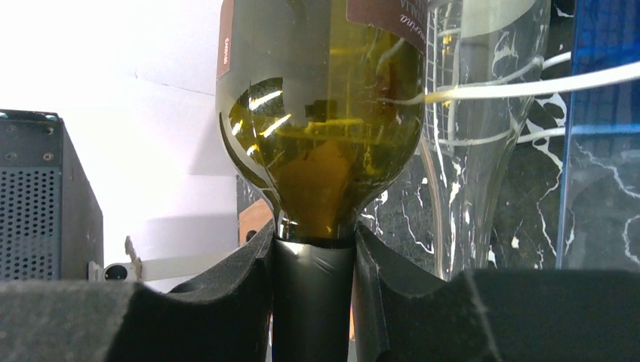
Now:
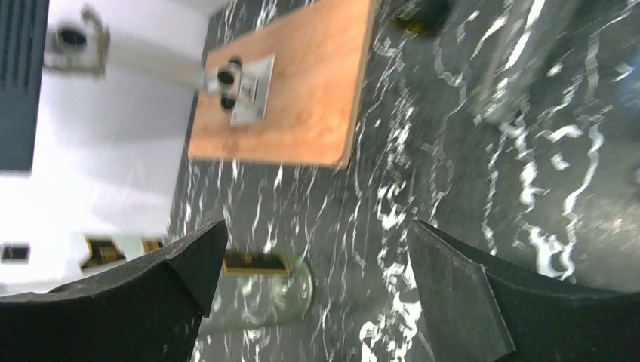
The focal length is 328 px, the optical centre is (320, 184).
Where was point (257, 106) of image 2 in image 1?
hidden
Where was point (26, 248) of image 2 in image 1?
out of view
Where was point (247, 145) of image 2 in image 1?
hidden
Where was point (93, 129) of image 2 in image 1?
hidden
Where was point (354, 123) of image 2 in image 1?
hidden
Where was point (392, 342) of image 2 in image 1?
out of view
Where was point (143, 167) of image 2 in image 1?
hidden
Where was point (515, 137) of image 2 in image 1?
hidden
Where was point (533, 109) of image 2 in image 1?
hidden
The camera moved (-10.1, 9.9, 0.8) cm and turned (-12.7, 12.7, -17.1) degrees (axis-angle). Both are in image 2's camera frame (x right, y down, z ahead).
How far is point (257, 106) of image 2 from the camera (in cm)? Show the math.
Match in image 1: hidden, so can't triangulate
Depth by eye ≈ 49.5 cm
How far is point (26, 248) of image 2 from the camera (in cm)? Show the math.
Match in image 1: out of view, so can't triangulate
Depth by eye ≈ 49.8 cm
